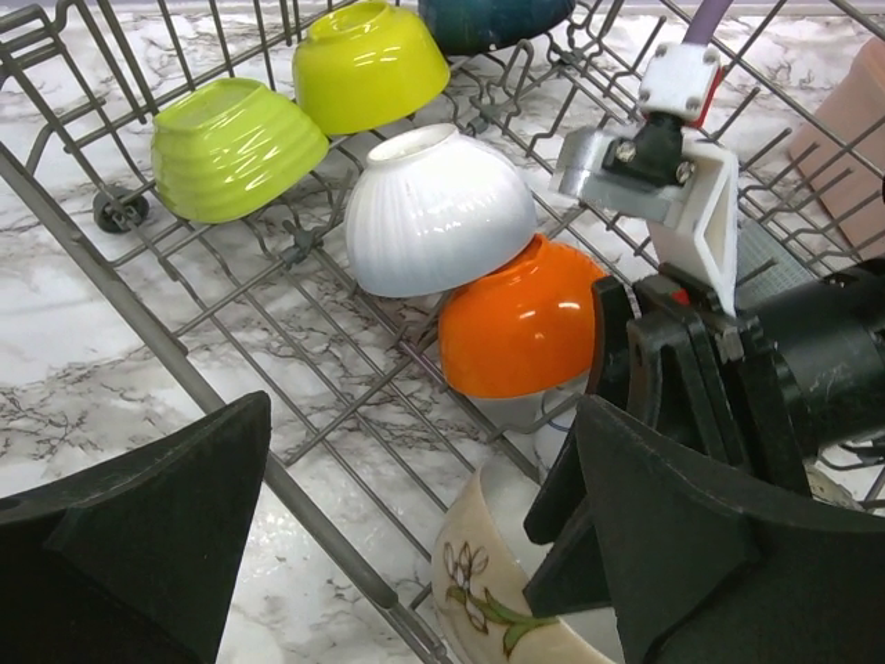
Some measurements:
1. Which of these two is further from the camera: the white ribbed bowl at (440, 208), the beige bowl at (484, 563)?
the white ribbed bowl
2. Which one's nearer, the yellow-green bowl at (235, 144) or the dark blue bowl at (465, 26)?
the yellow-green bowl
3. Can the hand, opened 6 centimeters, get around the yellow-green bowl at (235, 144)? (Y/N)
N
